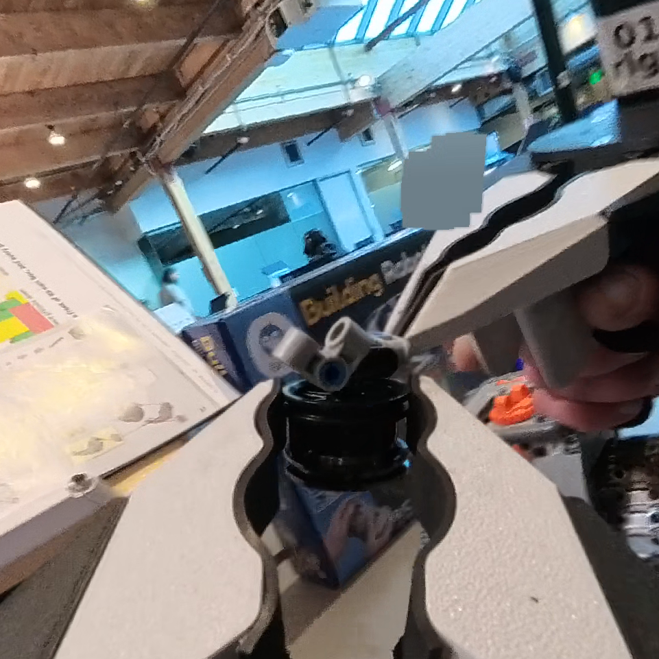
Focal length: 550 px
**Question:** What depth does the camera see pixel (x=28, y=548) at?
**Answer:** 0.261 meters

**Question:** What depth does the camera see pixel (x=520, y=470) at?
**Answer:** 0.095 meters

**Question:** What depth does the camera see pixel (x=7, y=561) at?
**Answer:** 0.255 meters

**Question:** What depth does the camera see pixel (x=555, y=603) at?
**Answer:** 0.067 meters

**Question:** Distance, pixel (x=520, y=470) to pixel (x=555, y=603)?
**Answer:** 0.030 meters

